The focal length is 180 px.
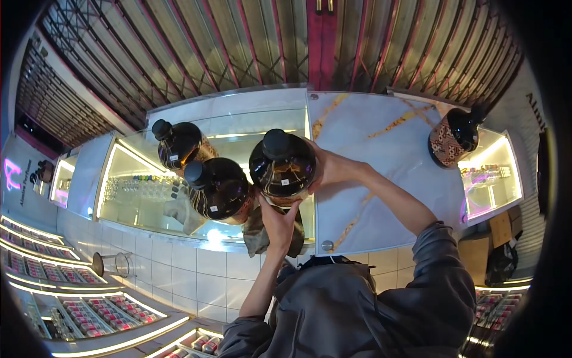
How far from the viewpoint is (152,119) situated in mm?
1034

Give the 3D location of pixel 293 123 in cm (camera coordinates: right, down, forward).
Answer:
(12.6, -27.5, 97.4)

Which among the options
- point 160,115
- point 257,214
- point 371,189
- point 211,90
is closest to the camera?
point 371,189

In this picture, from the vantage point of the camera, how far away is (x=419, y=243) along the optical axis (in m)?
0.263

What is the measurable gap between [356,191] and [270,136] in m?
0.307

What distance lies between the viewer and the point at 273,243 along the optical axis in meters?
0.411

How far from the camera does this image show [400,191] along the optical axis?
328 mm

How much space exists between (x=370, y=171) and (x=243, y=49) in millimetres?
1033

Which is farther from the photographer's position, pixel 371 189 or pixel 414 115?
pixel 414 115

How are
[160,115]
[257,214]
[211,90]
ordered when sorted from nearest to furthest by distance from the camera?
[257,214]
[160,115]
[211,90]

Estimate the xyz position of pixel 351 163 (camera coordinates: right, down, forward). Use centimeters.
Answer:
(18.0, -2.4, 38.0)

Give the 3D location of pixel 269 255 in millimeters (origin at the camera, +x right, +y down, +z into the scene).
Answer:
(-2, 197, 415)

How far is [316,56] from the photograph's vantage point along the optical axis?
0.881 meters

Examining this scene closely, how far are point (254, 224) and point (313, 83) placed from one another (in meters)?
0.975

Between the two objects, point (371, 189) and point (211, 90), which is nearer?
point (371, 189)

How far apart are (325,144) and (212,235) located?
199.3 centimetres

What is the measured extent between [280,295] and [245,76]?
4.082 feet

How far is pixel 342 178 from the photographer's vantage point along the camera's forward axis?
15.34 inches

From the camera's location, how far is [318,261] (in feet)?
1.723

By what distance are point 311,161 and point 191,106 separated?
0.895 metres

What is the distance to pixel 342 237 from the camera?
1.414 ft

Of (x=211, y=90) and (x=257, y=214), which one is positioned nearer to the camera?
(x=257, y=214)

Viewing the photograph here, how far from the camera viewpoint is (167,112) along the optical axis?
1.003 metres
